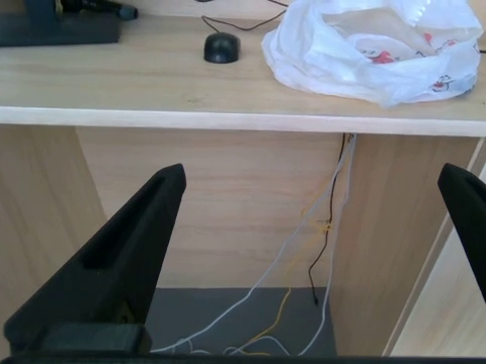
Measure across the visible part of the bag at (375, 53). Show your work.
True size ~ 27.4 cm
Edge pixels: (264, 53), (478, 53)
Size in pixels = 478 - 264 = 214 px
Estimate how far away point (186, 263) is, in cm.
113.3
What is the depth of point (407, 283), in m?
0.554
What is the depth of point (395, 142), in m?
0.598
